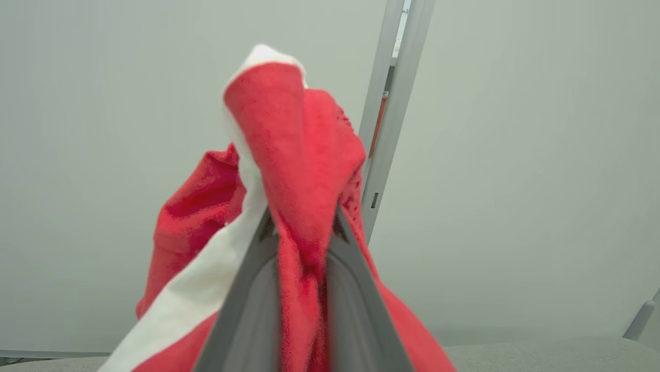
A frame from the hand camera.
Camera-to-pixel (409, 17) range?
56.1 cm
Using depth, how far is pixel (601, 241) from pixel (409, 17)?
76.5 cm
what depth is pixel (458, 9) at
57.8 cm
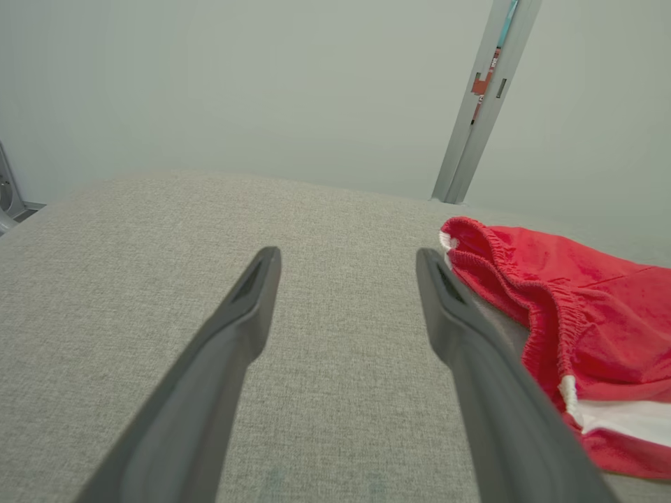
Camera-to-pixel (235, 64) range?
61.8 cm
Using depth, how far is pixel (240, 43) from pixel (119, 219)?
44.6 cm
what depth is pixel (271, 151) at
71.0 cm
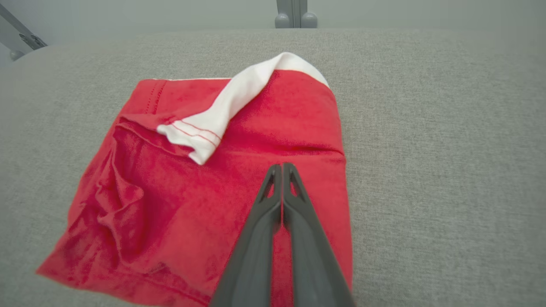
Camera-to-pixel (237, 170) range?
12.8 cm
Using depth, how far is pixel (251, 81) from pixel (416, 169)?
13.4 cm
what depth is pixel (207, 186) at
12.5 cm
